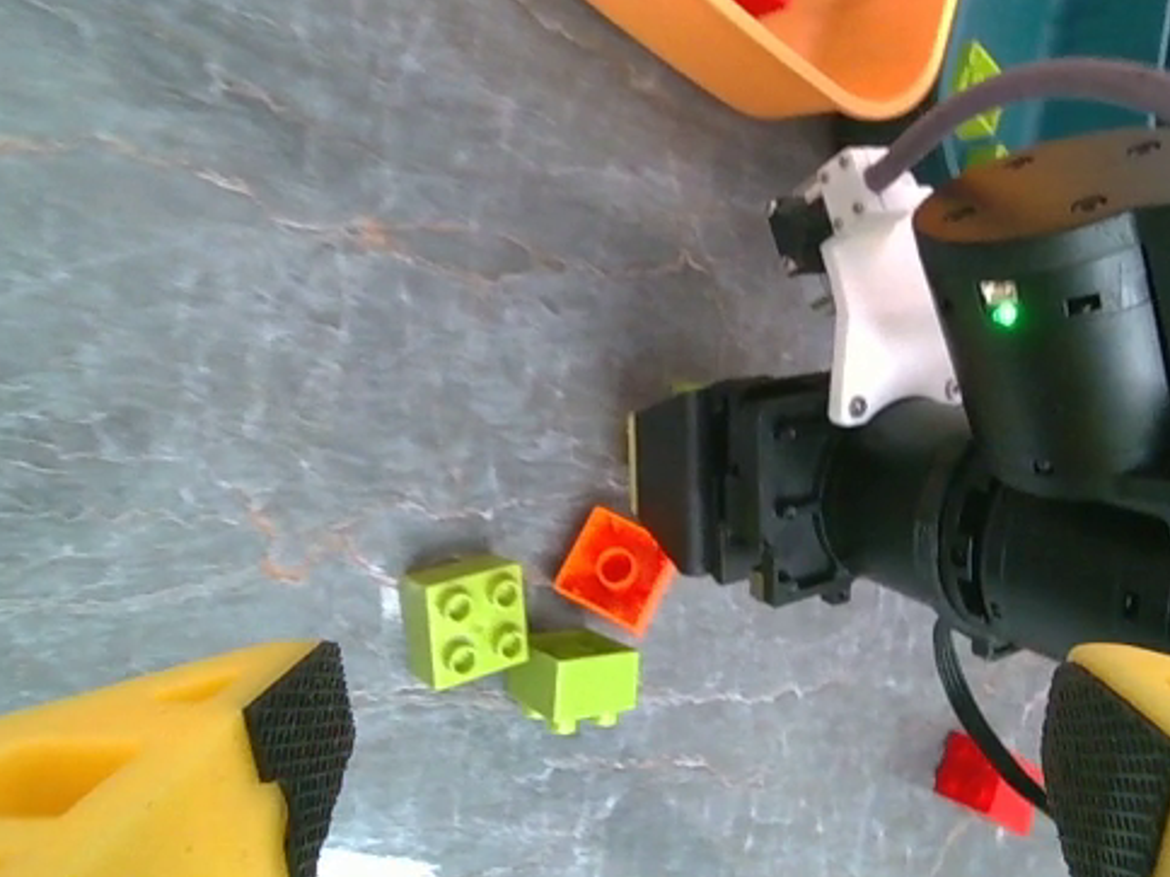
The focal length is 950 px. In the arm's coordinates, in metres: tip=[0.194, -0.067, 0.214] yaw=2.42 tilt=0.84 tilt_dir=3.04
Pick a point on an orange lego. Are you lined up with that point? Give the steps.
Orange lego: at (617, 568)
Spot straight below the gripper: (179, 471)
Error right in the picture ≈ 0.130 m
Error up in the picture ≈ -0.046 m
Picture right, in the arm's axes = (cos(yaw), sin(yaw)) = (cos(2.42), sin(2.42)) = (-0.751, 0.661)
Picture up, in the arm's axes = (-sin(yaw), cos(yaw)) = (-0.661, -0.751)
Move = error right × picture right + error up × picture up = 0.130 × (-0.751, 0.661) + (-0.046) × (-0.661, -0.751) = (-0.067, 0.120) m
New position = tip + move = (0.194, -0.067) + (-0.067, 0.120) = (0.127, 0.053) m
Length of the move = √((-0.067)² + 0.120²) = 0.137 m
Lined up (within 0.02 m)? 0.137 ≥ 0.02, so no
